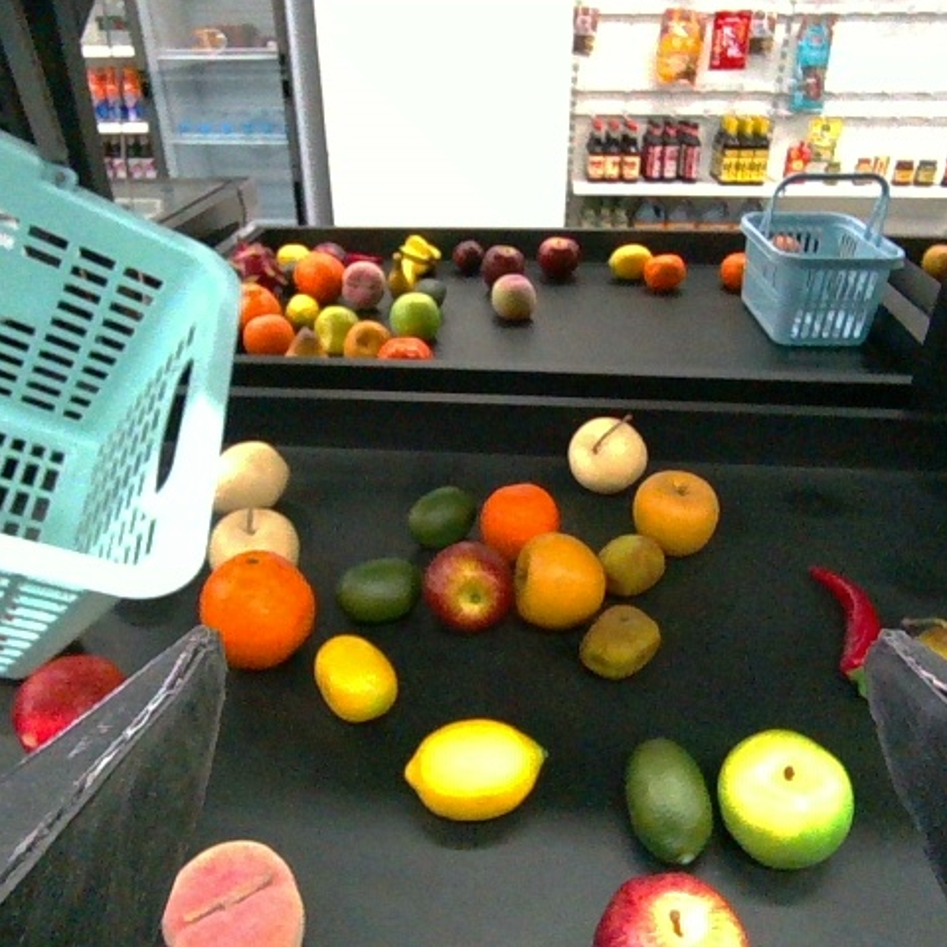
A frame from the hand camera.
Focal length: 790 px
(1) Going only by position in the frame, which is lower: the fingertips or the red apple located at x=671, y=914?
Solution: The red apple located at x=671, y=914 is lower in the frame.
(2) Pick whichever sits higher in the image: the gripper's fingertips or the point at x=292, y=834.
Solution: In the image, the gripper's fingertips appear higher than the point at x=292, y=834.
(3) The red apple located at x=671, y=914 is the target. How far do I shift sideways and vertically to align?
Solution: You'd go 10.0 centimetres to the right and 35.3 centimetres down.
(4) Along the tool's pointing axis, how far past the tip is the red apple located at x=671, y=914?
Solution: Something like 17.9 centimetres.
